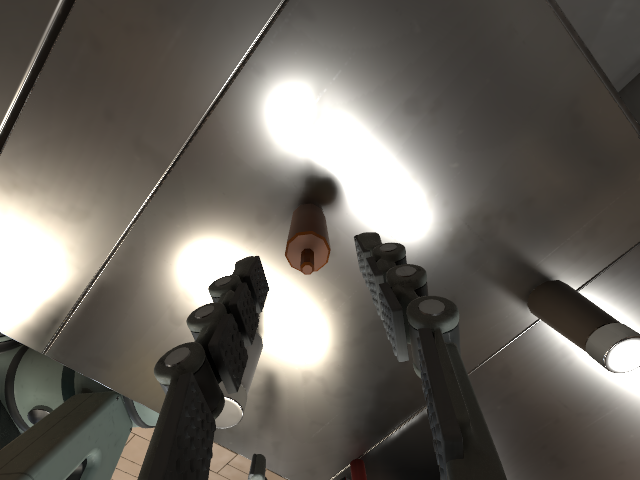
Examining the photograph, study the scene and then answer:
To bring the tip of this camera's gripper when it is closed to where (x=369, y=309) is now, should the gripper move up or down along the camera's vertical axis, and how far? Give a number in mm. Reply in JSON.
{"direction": "down", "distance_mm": 45}

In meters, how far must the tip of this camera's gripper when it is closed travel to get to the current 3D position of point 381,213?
0.116

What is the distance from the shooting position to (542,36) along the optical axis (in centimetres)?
20.1

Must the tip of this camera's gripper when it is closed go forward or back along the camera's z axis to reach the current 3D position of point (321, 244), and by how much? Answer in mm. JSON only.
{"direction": "forward", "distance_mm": 26}

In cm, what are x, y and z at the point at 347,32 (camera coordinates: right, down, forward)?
(1.8, -13.8, 19.6)

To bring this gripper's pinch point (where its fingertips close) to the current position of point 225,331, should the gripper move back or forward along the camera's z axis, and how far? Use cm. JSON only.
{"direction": "back", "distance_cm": 4.5}

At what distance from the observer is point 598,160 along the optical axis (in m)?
0.232

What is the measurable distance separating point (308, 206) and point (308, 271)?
0.271 feet

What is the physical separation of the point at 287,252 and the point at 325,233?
0.028 metres

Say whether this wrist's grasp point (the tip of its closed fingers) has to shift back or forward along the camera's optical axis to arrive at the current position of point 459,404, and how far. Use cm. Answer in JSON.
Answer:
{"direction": "back", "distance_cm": 8.8}

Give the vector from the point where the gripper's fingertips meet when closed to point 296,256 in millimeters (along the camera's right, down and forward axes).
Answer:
(-9, -10, 28)

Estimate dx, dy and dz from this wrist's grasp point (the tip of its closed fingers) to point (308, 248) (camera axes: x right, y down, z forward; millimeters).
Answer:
(-2, -14, 25)

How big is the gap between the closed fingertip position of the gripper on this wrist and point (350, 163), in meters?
0.114

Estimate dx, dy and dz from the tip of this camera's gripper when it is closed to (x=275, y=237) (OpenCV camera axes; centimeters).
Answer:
(-3.2, -2.2, 9.8)

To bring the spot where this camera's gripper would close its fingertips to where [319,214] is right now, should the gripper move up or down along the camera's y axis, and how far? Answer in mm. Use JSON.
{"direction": "up", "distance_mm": 38}

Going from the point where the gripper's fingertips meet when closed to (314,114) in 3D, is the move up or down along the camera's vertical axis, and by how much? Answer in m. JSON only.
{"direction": "up", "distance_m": 0.110}

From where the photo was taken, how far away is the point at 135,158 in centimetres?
22.1

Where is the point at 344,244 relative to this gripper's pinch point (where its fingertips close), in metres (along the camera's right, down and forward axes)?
(0.026, -0.016, 0.102)

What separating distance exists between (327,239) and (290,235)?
0.023 meters

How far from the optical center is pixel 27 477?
44.6 centimetres
